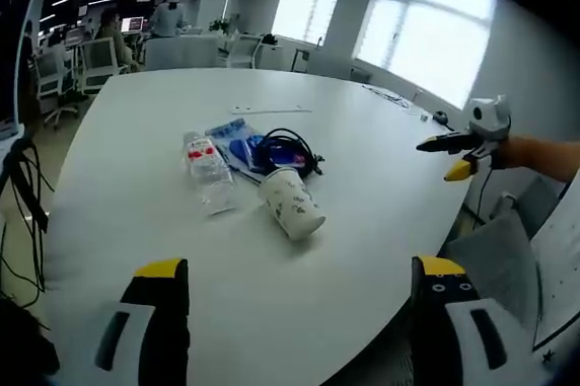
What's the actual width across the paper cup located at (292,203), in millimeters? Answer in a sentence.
The paper cup located at (292,203) is approximately 58 mm in width.

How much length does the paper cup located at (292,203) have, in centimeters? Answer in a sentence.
The longest side of the paper cup located at (292,203) is approximately 9.7 cm.

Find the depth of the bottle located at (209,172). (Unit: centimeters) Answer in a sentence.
Seen from the camera, the bottle located at (209,172) lies at a depth of 28.4 cm.

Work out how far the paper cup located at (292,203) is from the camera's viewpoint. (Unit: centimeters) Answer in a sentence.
The paper cup located at (292,203) lies at roughly 26.6 cm from the camera.

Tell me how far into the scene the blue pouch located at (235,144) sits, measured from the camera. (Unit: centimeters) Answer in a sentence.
From the viewpoint of this photo, the blue pouch located at (235,144) is 41.8 cm away.

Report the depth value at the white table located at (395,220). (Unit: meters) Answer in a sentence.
The white table located at (395,220) lies at roughly 0.373 m from the camera.

